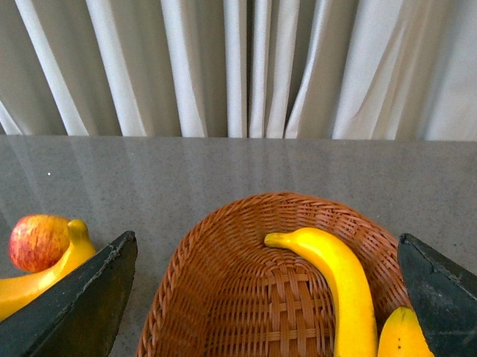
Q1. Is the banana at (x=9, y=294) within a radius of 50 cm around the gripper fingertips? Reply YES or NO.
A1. YES.

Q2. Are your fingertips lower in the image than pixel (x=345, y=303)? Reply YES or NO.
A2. NO.

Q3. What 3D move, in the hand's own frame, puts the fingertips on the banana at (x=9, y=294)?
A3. 24.1 cm left / 19.5 cm down / 13.2 cm forward.

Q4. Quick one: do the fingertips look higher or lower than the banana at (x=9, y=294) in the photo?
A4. Higher.

